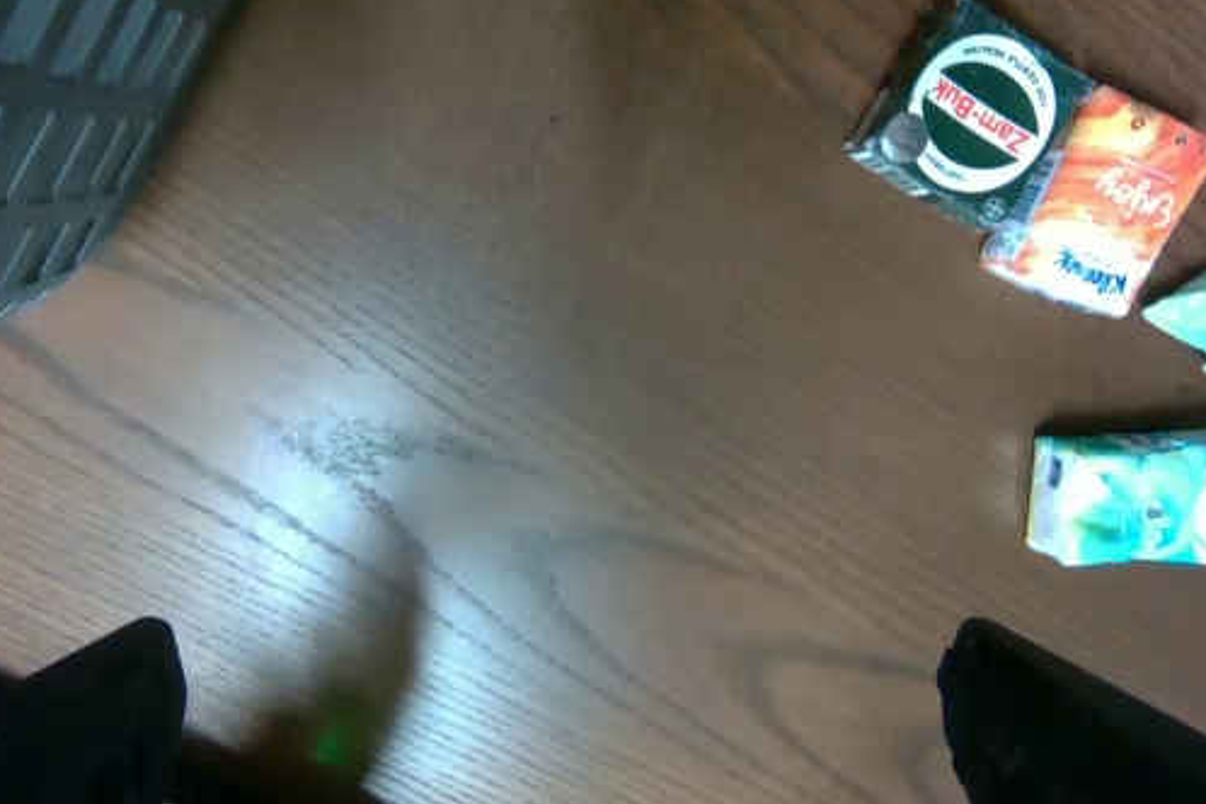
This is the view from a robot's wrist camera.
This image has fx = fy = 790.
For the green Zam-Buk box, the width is 7.0 cm.
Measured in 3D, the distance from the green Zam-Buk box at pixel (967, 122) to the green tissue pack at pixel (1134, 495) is 16.8 cm.
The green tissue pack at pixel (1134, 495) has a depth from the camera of 31.9 cm.
